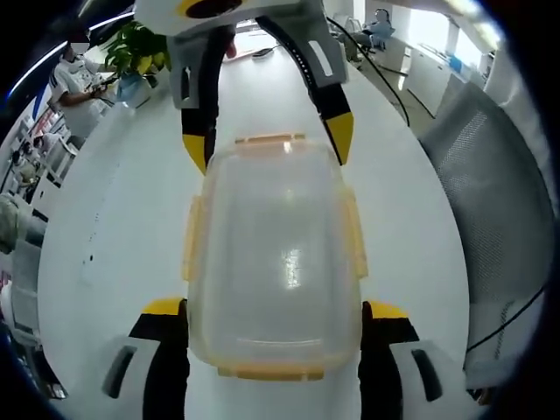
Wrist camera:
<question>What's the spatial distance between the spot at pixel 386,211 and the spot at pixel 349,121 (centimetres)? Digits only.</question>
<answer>12.9</answer>
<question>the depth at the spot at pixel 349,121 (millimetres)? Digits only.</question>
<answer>113</answer>
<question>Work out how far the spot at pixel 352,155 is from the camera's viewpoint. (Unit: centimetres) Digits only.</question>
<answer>23.5</answer>
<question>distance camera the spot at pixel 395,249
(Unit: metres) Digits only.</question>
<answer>0.174</answer>
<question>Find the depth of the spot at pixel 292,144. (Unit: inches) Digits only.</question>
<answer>6.5</answer>
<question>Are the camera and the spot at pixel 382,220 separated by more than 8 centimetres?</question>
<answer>yes</answer>
